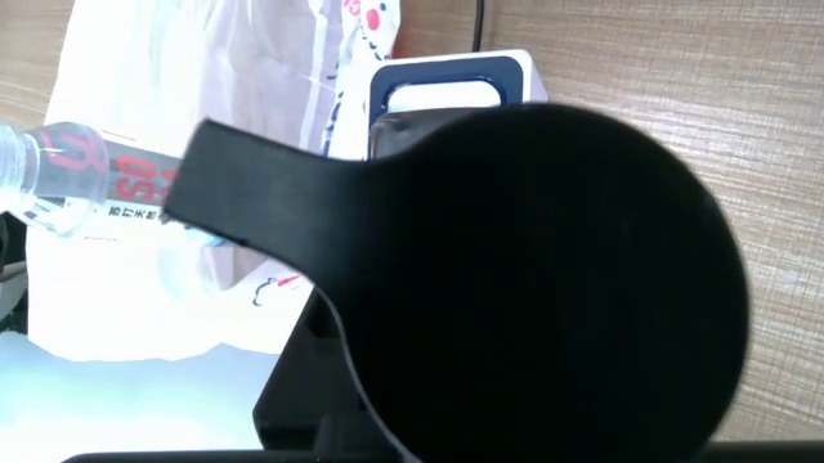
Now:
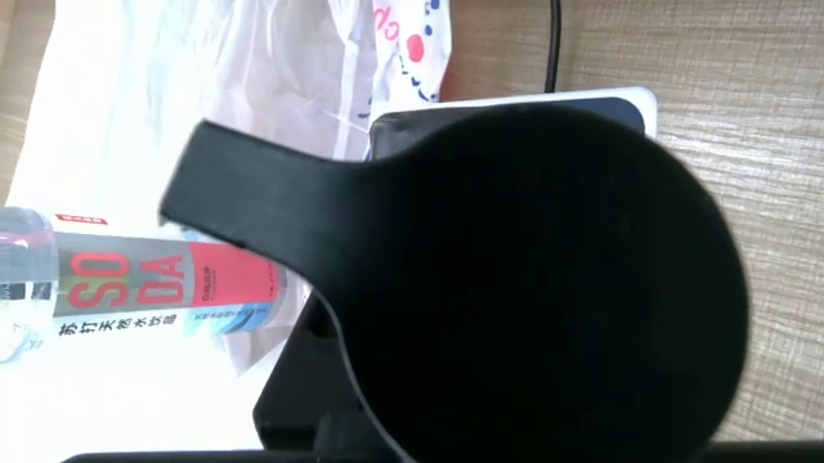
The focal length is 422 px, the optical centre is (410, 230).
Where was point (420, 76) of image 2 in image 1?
[376, 41]
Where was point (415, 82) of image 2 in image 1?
[372, 46]
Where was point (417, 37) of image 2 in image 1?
[374, 11]
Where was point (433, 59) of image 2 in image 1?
[386, 29]
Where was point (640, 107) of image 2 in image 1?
[522, 62]
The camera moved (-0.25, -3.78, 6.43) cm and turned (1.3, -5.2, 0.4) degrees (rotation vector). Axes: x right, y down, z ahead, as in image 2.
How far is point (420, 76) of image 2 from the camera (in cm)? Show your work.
Same point in image 1: (376, 41)
Lens distortion: small
Without the rotation = (376, 41) rotated by (-1.3, 5.2, -0.4) degrees = (413, 53)
Shift in y = 53 - 76 = -23 px
Pixels from centre = 53 - 230 = -177 px
Depth = (focal length * move down - pixels from centre * move ahead) / shift = (422 * (-3.78) - (-177) * 6.43) / (-23) = (-1595.16 - (-1138.11)) / (-23) = -457.05 / (-23) = 19.9 cm
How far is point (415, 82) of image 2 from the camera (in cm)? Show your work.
Same point in image 1: (372, 46)
Lens distortion: small
Without the rotation = (372, 46) rotated by (-1.3, 5.2, -0.4) degrees = (409, 58)
Shift in y = 58 - 82 = -24 px
Pixels from centre = 58 - 230 = -172 px
Depth = (focal length * move down - pixels from centre * move ahead) / shift = (422 * (-3.78) - (-172) * 6.43) / (-24) = (-1595.16 - (-1105.96)) / (-24) = -489.2 / (-24) = 20.4 cm
